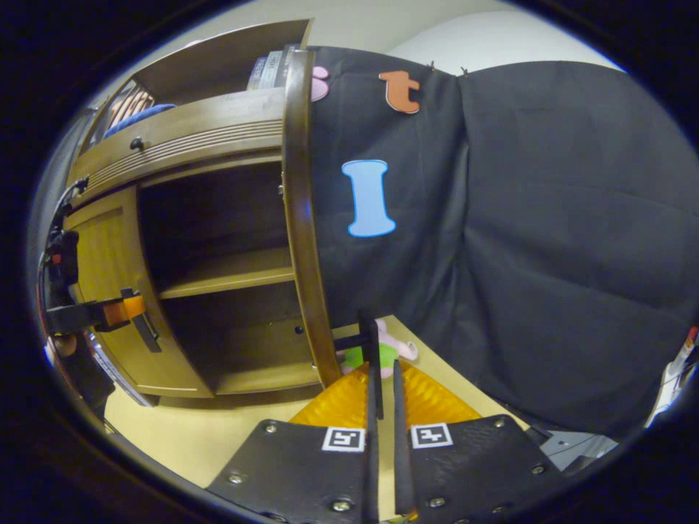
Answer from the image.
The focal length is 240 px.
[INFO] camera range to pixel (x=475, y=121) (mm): 698
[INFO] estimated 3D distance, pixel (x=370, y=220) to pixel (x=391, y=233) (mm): 102
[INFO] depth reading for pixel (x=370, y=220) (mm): 818
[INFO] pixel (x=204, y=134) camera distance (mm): 252
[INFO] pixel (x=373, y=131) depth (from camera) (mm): 736
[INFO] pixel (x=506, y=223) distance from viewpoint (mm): 714
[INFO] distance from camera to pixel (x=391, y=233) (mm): 854
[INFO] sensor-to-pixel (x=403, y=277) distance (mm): 931
